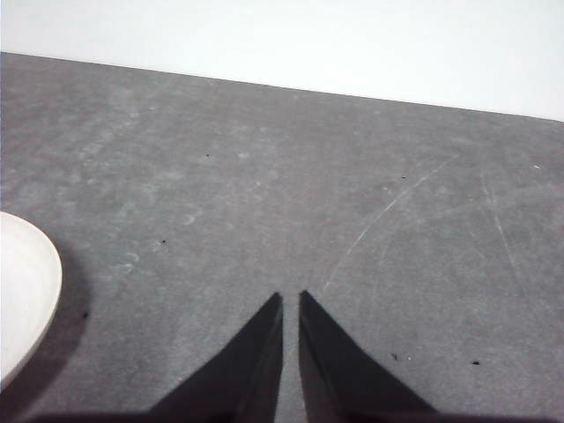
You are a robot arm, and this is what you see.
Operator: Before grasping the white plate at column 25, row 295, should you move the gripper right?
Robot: no
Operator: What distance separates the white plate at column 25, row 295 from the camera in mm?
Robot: approximately 249 millimetres
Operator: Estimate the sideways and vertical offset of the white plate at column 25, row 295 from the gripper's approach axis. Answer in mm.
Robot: left: 165 millimetres, down: 68 millimetres
